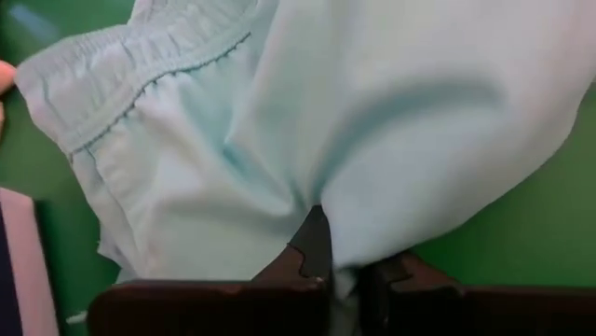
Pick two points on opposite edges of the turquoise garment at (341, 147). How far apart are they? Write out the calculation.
Physical size: about 22.8 cm
Edge pixels: (60, 147), (557, 147)
Size in pixels = 557 - 60 = 497 px
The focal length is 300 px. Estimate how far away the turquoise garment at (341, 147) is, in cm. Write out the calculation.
Depth = focal length * physical size / size in pixels = 300 * 22.8 / 497 = 13.8 cm
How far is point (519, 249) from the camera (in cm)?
10.4
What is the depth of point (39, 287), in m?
0.171
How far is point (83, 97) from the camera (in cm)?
16.5
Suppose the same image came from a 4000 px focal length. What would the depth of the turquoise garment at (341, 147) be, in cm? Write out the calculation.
Depth = focal length * physical size / size in pixels = 4000 * 22.8 / 497 = 183.5 cm
